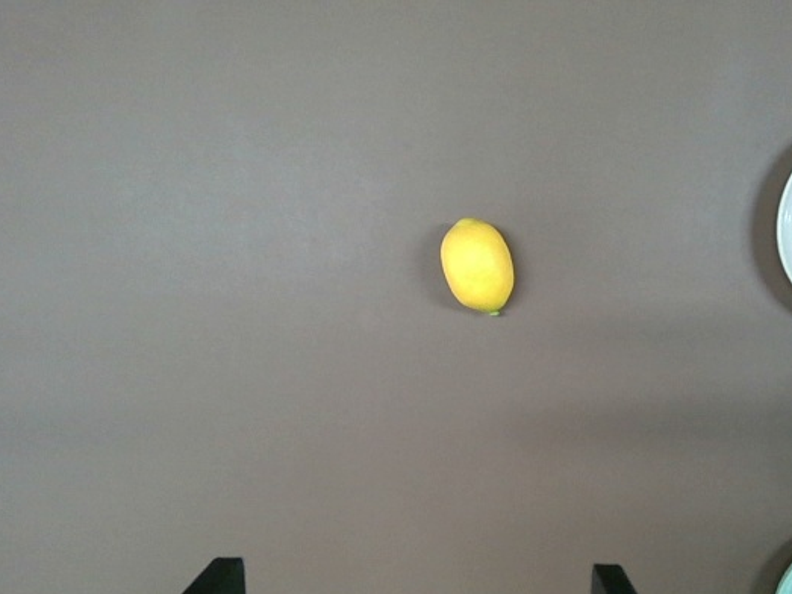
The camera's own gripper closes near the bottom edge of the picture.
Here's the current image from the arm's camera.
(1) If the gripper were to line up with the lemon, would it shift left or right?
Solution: right
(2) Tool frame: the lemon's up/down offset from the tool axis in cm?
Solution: up by 12.9 cm
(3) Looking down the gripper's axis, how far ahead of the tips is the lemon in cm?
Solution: 36.1 cm
